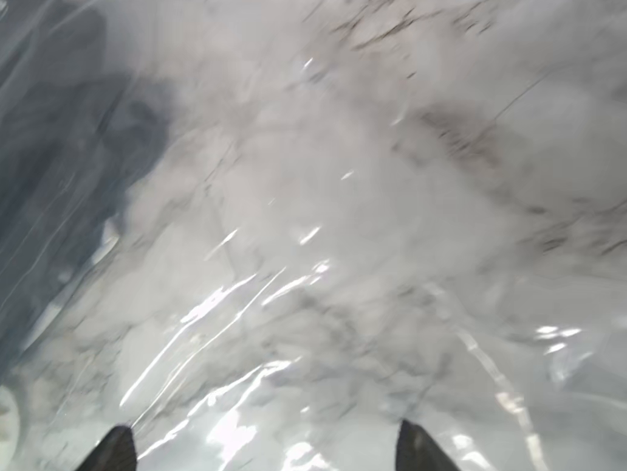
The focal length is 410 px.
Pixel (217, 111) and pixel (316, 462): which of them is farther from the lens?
It would be pixel (217, 111).
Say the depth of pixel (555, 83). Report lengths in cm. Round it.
Roughly 20 centimeters.
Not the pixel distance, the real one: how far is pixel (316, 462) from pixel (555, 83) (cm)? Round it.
About 20 centimeters, straight-line.
